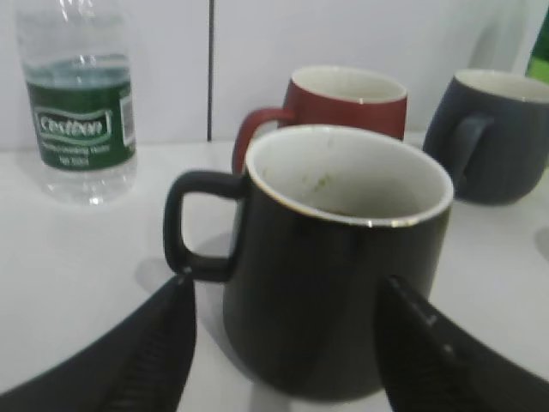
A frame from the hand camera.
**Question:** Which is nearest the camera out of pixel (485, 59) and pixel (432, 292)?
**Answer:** Pretty sure it's pixel (432, 292).

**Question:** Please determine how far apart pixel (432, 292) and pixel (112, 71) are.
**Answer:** It's about 0.22 metres.

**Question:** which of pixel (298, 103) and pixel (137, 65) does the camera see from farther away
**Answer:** The more distant is pixel (137, 65).

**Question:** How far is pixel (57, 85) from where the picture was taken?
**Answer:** Maybe 0.24 metres.

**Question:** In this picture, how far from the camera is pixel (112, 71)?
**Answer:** Its depth is about 0.25 metres.

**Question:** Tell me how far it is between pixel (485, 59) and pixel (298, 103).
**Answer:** I'd say 0.28 metres.

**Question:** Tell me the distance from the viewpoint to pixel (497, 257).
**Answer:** About 0.26 metres.

